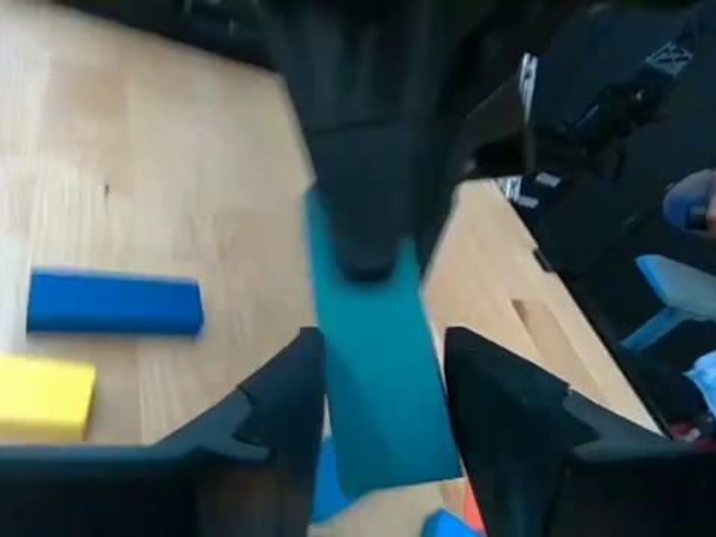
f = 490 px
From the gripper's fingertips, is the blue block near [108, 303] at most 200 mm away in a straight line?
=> Yep
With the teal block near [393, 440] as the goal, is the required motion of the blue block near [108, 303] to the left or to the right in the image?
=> right
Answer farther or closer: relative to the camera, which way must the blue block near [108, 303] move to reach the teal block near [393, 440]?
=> closer
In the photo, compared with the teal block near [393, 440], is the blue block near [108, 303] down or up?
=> up
